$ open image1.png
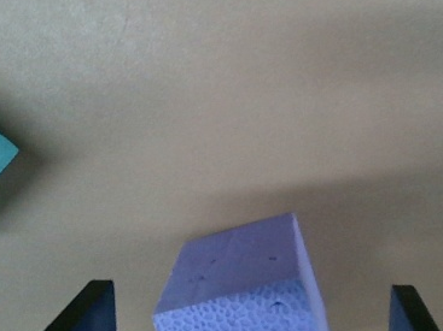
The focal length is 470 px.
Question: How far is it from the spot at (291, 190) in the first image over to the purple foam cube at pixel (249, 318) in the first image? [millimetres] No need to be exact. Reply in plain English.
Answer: approx 70 mm

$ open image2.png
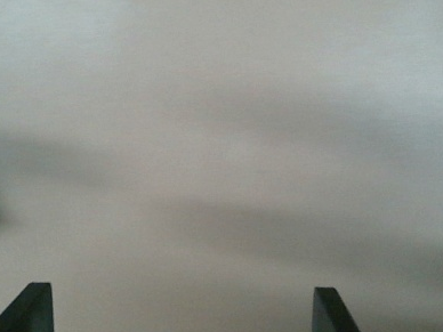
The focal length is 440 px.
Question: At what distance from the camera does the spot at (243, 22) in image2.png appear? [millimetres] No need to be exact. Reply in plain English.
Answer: It's 289 mm away.

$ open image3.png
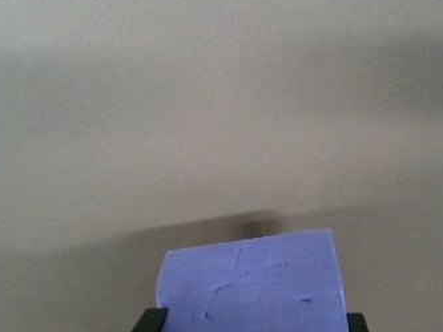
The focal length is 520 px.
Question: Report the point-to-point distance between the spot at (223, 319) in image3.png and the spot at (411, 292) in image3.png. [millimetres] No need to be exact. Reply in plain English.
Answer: It's about 120 mm.

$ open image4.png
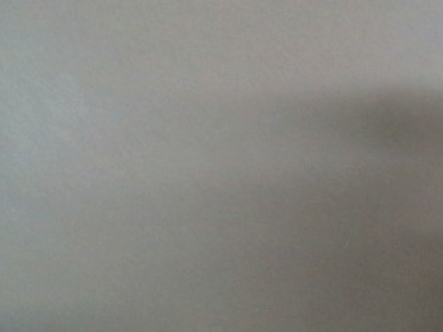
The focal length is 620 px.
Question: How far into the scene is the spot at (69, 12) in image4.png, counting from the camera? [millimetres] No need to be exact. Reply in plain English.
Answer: Depth: 347 mm.

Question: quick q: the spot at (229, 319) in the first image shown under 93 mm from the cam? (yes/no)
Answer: no

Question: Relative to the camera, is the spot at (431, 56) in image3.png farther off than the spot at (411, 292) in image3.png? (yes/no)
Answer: no

